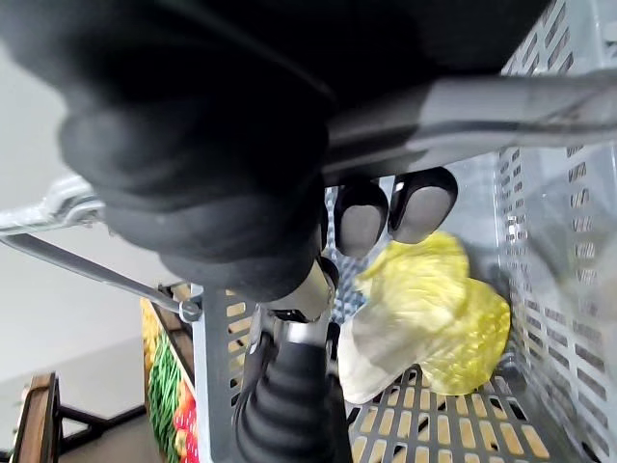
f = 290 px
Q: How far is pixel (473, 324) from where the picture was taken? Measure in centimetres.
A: 23.2 cm
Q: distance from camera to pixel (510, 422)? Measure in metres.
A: 0.208 m
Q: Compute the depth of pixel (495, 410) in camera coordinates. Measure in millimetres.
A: 221 mm
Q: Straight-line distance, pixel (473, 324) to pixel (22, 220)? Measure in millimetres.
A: 294 mm
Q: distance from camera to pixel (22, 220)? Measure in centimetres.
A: 13.3 cm
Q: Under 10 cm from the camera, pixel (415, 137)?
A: Yes
